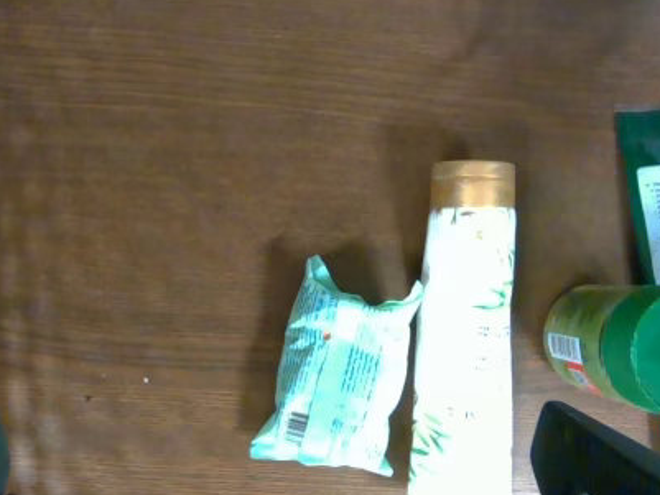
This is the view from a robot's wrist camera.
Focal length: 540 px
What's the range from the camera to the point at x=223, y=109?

0.342 meters

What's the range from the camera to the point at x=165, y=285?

0.329 meters

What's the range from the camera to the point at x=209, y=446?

0.326 meters

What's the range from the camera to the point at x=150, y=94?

0.336 meters

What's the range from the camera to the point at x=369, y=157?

0.354 meters

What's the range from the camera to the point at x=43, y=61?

0.327 meters

